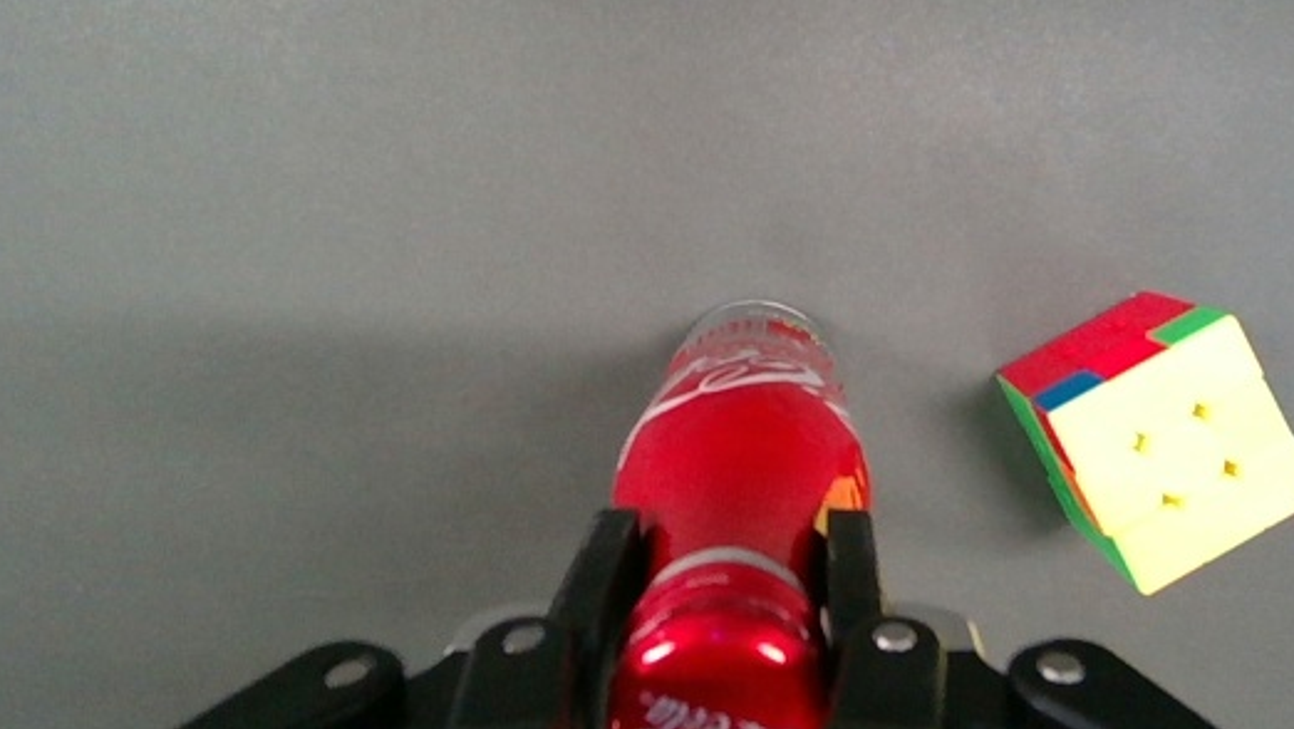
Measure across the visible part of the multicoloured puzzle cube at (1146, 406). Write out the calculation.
Real size ≈ 7.4 cm
Edges: (1097, 315), (1226, 553)
Apparent size = √((1226 - 1097)² + (553 - 315)²) = 271 px
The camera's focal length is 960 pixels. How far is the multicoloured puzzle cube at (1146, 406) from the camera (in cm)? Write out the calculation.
Depth = focal length × real size / apparent size = 960 × 7.4 / 271 = 26.2 cm
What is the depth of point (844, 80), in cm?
29.0
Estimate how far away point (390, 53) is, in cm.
28.3
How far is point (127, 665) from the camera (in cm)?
29.2
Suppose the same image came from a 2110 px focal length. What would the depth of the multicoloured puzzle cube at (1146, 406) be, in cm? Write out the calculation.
Depth = focal length × real size / apparent size = 2110 × 7.4 / 271 = 57.6 cm
